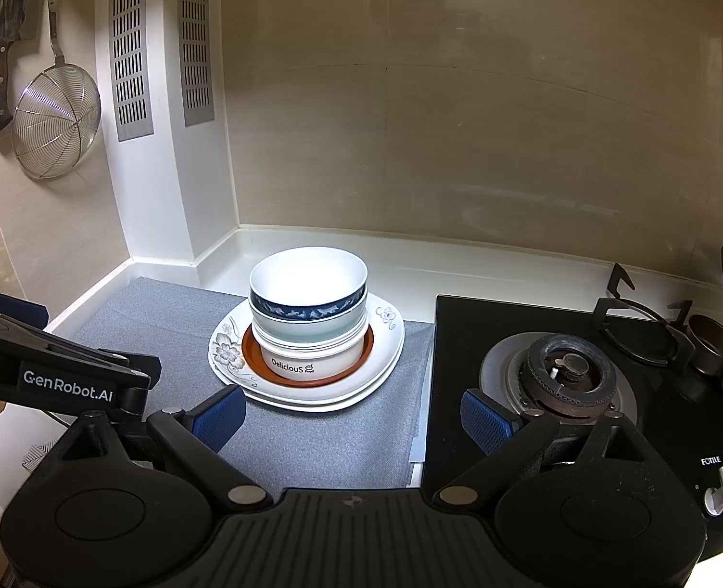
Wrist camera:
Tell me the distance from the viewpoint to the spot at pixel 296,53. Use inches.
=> 18.0 inches
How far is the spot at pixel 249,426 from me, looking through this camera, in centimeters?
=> 32.3 centimeters
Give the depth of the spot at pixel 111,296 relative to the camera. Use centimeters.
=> 48.5 centimeters
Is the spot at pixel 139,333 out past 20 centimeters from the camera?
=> Yes
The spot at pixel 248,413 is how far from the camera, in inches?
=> 13.2 inches
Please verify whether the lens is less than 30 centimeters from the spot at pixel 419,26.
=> No
